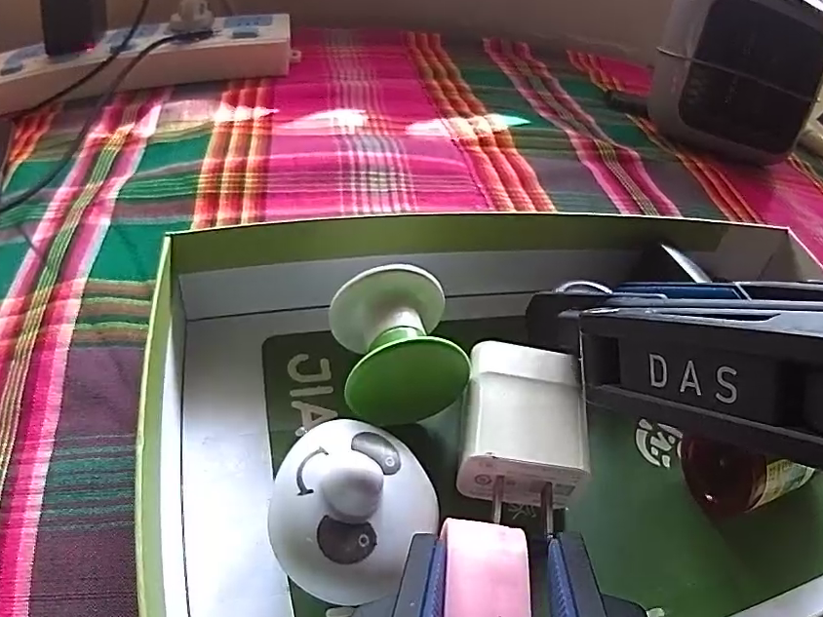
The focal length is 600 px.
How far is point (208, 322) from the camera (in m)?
0.176
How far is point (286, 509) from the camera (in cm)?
12.1
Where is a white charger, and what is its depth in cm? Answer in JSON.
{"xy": [528, 436], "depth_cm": 14.7}
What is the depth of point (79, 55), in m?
0.268
